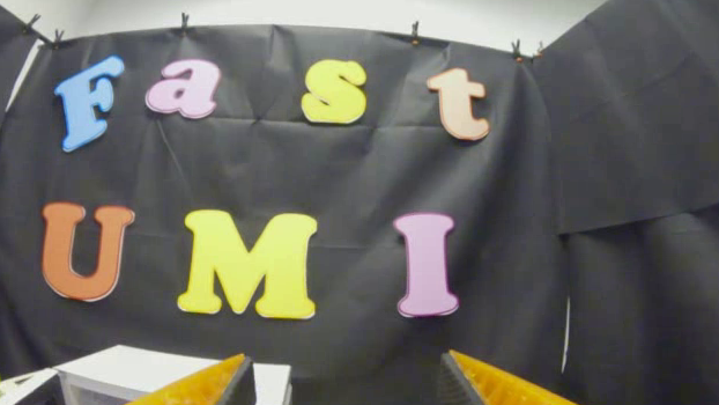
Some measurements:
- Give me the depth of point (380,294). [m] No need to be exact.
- 0.91 m.
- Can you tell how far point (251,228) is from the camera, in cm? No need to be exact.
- 92 cm.
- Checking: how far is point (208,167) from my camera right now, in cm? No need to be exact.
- 94 cm.
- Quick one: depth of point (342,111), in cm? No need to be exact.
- 106 cm.
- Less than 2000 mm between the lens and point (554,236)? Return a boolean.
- True
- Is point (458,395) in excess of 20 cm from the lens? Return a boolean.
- False
